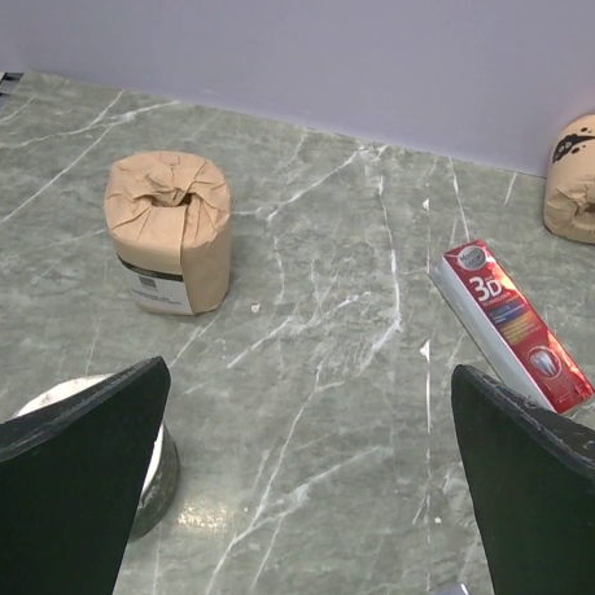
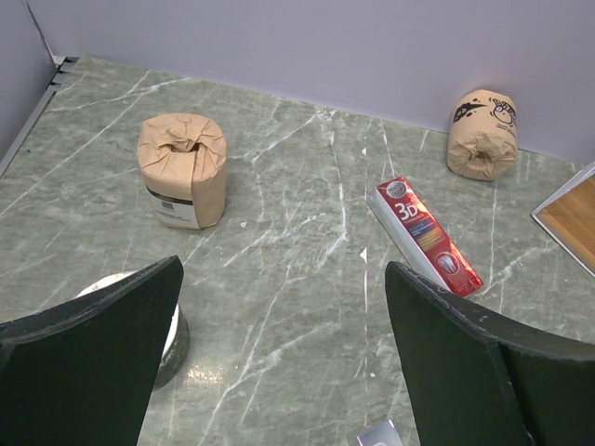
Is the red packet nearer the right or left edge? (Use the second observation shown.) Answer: right
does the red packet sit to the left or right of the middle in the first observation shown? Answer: right
